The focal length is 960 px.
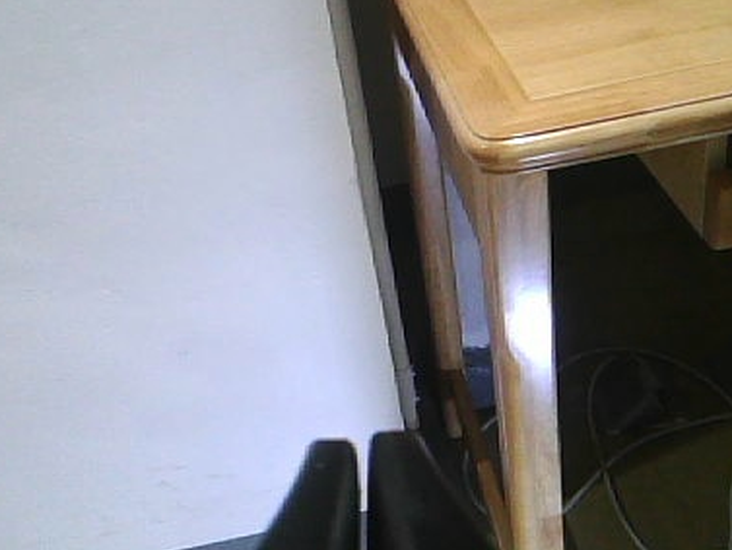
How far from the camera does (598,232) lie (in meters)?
1.723

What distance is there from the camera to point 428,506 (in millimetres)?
98

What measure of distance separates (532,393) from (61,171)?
45.2 cm

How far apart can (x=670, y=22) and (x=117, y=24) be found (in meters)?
0.428

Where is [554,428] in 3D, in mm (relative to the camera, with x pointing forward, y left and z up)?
(728, -142, -116)

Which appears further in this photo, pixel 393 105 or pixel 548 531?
pixel 393 105

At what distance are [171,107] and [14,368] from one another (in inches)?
12.91

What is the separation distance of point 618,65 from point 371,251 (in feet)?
1.259

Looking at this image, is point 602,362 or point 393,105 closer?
point 393,105

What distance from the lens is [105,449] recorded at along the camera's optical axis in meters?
1.040

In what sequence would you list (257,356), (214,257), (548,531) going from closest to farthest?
1. (548,531)
2. (214,257)
3. (257,356)

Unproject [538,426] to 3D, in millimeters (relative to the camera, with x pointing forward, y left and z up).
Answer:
(722, -129, -113)

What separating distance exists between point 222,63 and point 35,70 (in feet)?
0.499

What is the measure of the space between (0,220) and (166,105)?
0.619 feet

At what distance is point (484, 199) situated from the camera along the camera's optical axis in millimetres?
603

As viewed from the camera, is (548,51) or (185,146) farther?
(185,146)

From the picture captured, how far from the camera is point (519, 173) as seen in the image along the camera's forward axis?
1.852 feet

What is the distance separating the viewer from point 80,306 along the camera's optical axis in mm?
930

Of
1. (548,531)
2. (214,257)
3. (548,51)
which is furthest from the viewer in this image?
(214,257)

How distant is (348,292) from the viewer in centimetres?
96.4

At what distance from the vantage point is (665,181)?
641mm

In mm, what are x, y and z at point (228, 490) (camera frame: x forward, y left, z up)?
(1102, 157, -246)

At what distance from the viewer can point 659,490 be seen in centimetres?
127.8
